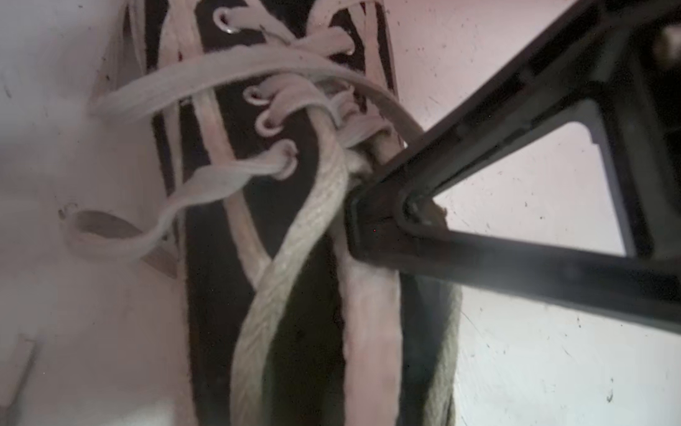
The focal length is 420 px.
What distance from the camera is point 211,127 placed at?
0.357 ft

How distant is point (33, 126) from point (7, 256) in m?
0.04

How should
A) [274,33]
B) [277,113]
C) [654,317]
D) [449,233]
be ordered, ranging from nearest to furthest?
1. [654,317]
2. [449,233]
3. [277,113]
4. [274,33]

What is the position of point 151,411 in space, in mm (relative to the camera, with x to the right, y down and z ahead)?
(-64, 63, 145)

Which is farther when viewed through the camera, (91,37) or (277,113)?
(91,37)

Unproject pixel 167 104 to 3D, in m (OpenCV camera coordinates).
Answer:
(-0.046, -0.027, 0.113)

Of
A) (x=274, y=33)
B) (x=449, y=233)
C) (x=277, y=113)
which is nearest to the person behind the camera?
(x=449, y=233)

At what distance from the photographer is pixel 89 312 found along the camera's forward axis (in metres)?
0.14

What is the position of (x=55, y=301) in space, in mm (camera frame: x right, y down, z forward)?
(-90, 26, 135)

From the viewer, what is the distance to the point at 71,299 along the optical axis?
137 mm

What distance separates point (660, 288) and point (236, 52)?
0.10m

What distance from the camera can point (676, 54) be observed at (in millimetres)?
64

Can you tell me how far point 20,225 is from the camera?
0.435ft

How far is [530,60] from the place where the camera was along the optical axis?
0.08 m

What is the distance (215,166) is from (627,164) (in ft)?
0.29

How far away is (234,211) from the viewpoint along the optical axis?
4.04 inches

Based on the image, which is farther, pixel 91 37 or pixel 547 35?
pixel 91 37

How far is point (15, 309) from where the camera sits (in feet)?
0.43

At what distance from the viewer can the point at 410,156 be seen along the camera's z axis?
90mm

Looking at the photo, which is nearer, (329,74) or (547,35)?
(547,35)

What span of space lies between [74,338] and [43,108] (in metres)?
0.07

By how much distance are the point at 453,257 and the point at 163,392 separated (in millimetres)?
117

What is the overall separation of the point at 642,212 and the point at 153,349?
0.479 feet
